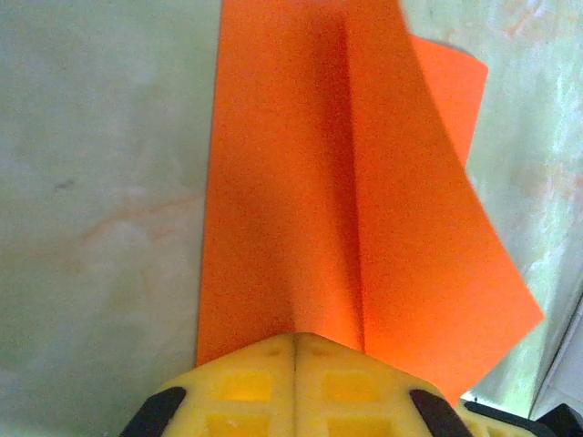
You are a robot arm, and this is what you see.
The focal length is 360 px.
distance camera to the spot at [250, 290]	7.9 centimetres
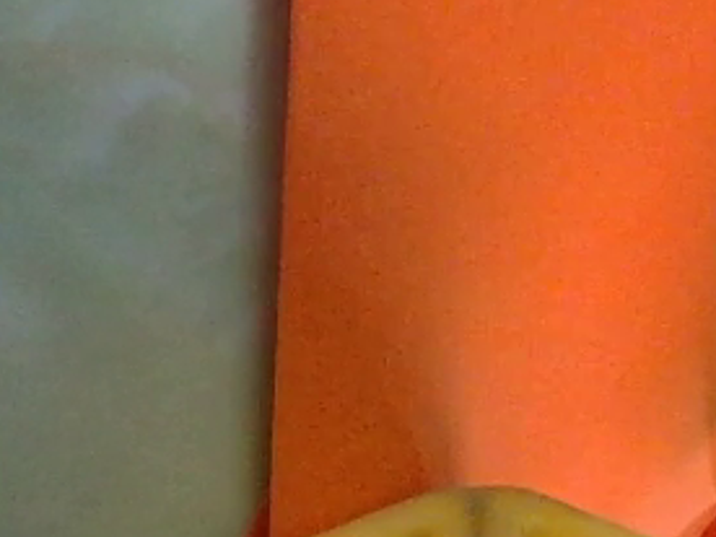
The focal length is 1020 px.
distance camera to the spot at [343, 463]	8.6 centimetres
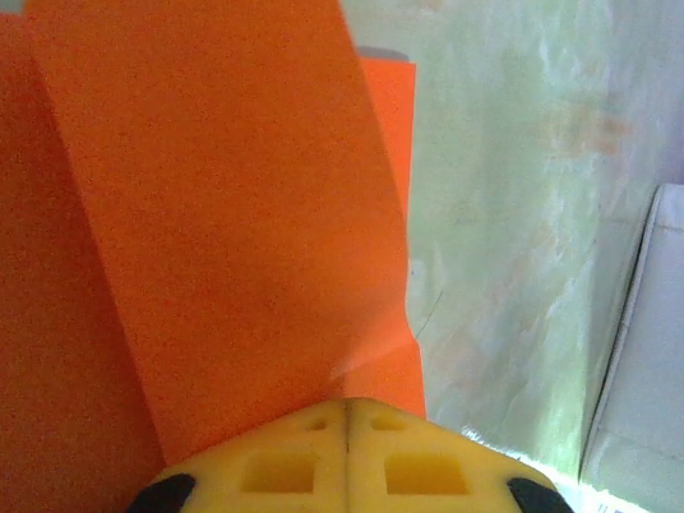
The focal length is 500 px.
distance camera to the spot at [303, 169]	7.9 centimetres
